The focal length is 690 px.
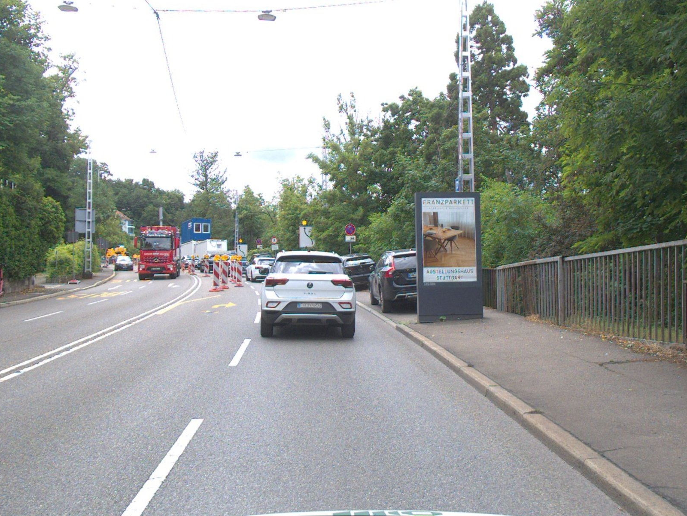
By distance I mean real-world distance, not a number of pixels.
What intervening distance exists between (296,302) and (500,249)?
13.9 metres

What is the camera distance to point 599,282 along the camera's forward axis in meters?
11.6

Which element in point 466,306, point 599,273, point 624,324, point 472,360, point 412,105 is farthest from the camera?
point 412,105

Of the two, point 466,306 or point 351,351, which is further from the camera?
point 466,306

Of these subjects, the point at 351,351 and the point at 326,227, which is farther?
the point at 326,227

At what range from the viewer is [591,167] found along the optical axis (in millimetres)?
13168

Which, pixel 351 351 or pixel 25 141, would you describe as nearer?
pixel 351 351

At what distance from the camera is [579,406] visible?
21.1 feet

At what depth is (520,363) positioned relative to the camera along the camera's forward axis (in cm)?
897

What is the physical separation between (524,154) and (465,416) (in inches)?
1180

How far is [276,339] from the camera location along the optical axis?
41.0ft

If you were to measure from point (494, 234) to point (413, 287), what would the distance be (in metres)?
6.03

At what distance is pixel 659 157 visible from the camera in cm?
764

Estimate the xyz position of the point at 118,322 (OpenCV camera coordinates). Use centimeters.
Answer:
(-507, 139, 1570)

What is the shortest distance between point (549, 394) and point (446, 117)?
35.5 meters

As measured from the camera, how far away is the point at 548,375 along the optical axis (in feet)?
26.3

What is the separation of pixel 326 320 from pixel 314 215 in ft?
138

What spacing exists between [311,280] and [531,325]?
4.13m

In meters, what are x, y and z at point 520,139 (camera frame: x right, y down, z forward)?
(8.63, -5.48, 33.62)

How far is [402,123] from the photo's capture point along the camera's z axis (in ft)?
156

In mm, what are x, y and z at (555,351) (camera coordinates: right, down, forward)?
(2953, 1240, 9639)

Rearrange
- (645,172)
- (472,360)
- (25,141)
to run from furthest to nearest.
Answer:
(25,141), (472,360), (645,172)

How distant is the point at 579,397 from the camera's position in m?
6.73
